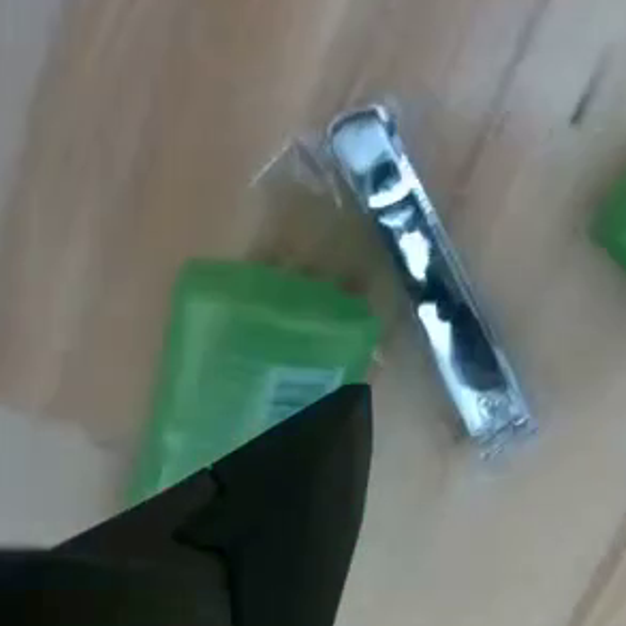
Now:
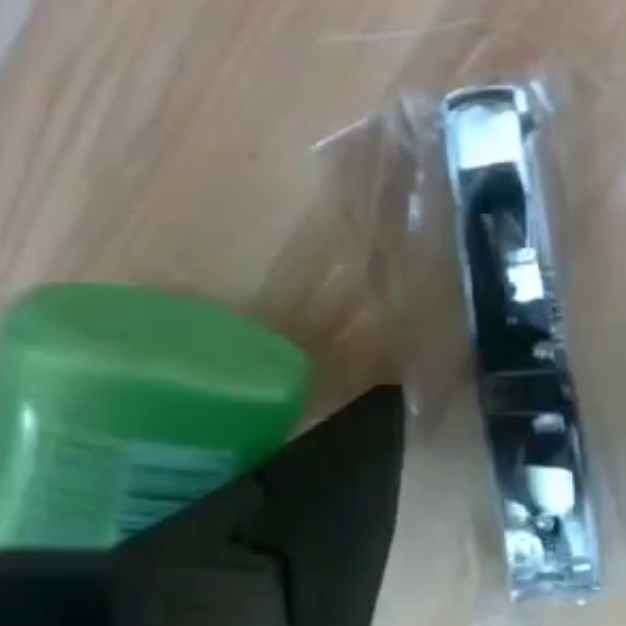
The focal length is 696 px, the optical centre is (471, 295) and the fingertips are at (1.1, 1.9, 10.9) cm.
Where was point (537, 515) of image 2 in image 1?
[478, 395]
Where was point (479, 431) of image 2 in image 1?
[420, 350]
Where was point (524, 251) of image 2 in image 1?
[410, 222]
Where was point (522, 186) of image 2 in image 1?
[399, 175]
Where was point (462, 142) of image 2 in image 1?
[346, 152]
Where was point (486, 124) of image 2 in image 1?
[360, 136]
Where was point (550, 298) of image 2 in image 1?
[440, 249]
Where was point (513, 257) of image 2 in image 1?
[403, 229]
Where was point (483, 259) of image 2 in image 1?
[384, 235]
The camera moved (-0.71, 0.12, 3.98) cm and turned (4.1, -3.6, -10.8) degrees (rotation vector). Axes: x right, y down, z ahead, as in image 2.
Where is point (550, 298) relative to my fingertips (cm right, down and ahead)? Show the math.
In image 1: (440, 249)
Lens distortion: small
With the camera's turn undone = (440, 249) rotated by (-4.1, 3.6, 10.8) degrees = (488, 298)
Disparity in x = 488 - 550 = -62 px
Pixels from centre = 488 - 471 = 17 px
Depth = (focal length * move right - pixels from centre * move ahead) / disparity = (696 * (-0.71) - 17 * 3.98) / (-62) = (-494.16 - 67.66) / (-62) = -561.82 / (-62) = 9.1 cm
Right of the camera = (x - centre x) * depth / focal length = (550 - 471) * 9.1 / 696 = 1.0 cm
Down from the camera = (y - centre y) * depth / focal length = (298 - 295) * 9.1 / 696 = 0.0 cm
From the fingertips = (right, down, depth) - fingertips = (1.0, 0.0, 9.1) - (1.1, 1.9, 10.9) = (-0.1, -1.9, -1.8) cm
Would closing now pinch that exact spot? no
